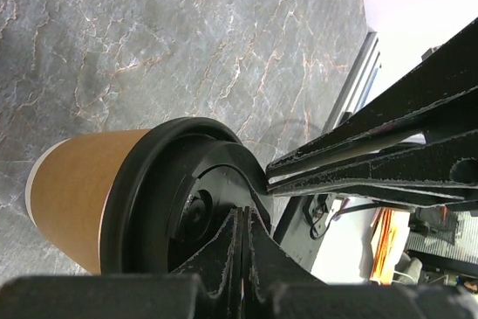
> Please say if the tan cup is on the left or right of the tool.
left
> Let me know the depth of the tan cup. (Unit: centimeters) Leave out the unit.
13.6
